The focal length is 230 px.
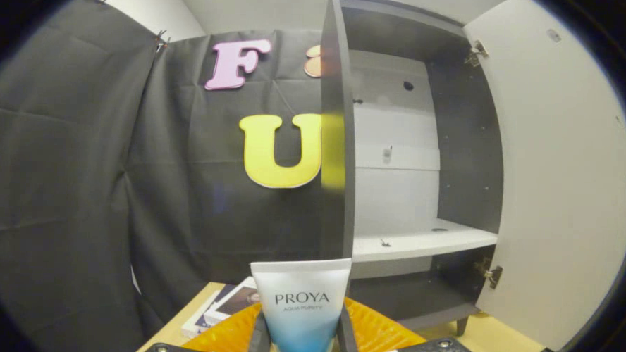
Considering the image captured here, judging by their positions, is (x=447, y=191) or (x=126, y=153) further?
(x=126, y=153)

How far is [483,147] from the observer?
0.45m

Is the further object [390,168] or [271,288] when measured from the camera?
[390,168]

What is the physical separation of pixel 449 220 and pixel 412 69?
62.0 centimetres

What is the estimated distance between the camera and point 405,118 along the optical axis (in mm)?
676

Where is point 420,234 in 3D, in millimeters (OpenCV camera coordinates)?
(244, 146, 450)

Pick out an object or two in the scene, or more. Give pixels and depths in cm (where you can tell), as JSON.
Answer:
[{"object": "cabinet", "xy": [416, 146], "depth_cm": 66.9}, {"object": "white-and-blue tube", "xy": [303, 319], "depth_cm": 9.7}, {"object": "wooden worktop", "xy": [507, 346]}]

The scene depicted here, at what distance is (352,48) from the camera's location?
2.180 feet

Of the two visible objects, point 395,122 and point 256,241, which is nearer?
point 395,122

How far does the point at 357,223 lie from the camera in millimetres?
642

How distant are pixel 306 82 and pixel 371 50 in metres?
0.35

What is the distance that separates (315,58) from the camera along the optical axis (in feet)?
3.08

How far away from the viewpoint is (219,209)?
794 mm

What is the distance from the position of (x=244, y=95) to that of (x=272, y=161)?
369mm

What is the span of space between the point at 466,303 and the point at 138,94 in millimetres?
1512

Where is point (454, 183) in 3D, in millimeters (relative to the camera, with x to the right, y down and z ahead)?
(429, 17, 586)

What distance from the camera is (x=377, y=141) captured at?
661 millimetres

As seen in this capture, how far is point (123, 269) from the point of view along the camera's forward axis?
55.9 cm
